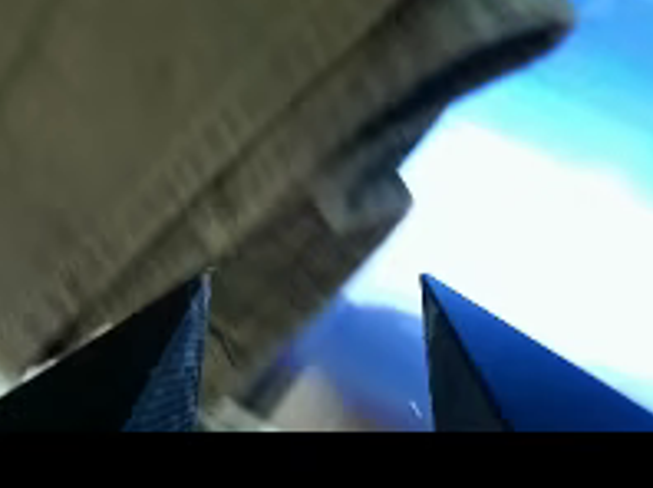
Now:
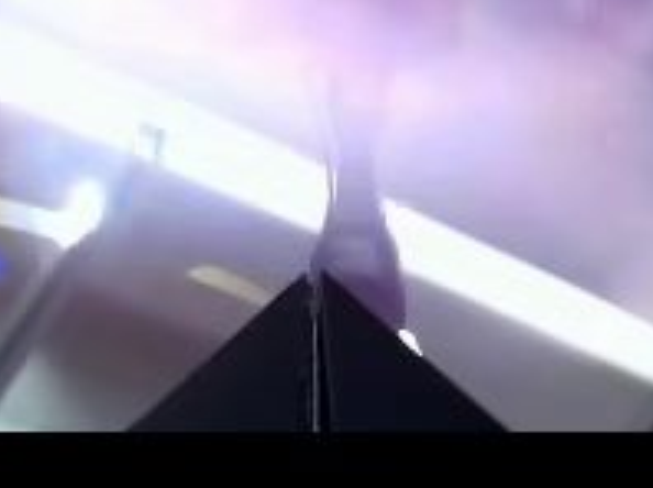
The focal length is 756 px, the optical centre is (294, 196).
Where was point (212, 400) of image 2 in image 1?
on the gripper
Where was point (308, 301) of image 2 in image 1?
on the gripper
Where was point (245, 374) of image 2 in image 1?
on the gripper
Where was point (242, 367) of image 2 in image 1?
on the gripper
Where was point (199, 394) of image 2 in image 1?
on the gripper
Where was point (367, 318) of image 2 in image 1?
on the gripper
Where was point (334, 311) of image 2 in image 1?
on the gripper
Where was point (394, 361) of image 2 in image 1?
on the gripper
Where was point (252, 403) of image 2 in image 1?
on the gripper
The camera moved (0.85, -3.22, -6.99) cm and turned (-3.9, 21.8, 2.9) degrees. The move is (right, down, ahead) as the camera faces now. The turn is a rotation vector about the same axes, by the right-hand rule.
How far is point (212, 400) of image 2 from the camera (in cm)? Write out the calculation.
Same point in image 1: it moves with the camera, so can't triangulate
Depth by eye: about 10.6 cm
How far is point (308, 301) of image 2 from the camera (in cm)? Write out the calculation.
Same point in image 1: it moves with the camera, so can't triangulate
Depth by eye: about 14.9 cm
